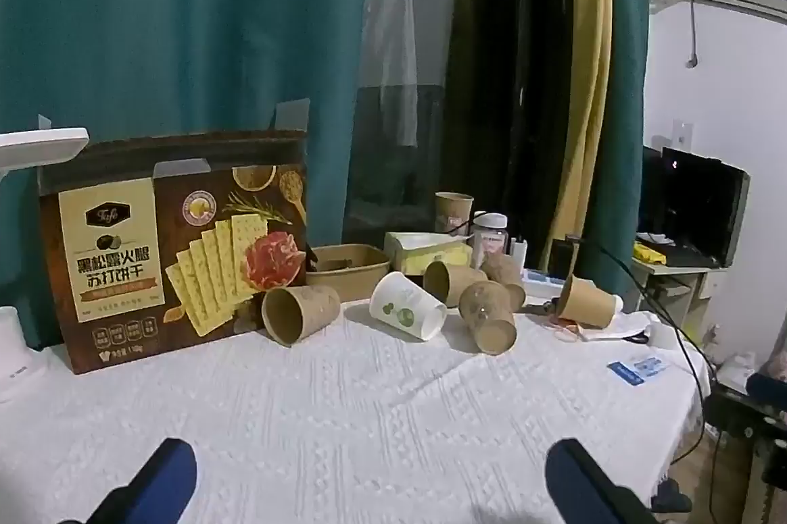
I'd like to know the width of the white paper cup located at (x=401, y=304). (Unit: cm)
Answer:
around 6.0 centimeters
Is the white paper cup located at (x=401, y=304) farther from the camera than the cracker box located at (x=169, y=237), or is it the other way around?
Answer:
the white paper cup
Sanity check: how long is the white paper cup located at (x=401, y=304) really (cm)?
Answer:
around 10.0 centimeters
